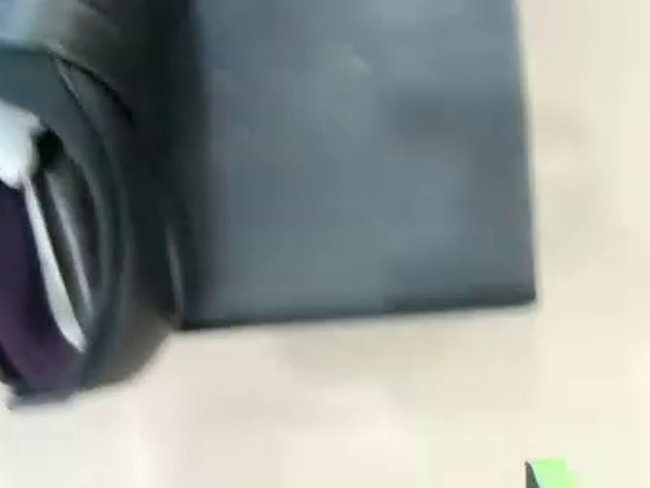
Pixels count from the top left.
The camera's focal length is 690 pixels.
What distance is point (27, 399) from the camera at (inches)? roughly 8.5 in
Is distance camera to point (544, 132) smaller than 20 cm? no
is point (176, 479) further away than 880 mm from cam no
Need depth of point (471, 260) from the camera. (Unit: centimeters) roughly 27.0 cm
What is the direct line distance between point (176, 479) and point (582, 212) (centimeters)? roughly 26.2 cm
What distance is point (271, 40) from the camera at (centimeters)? roughly 26.1 cm
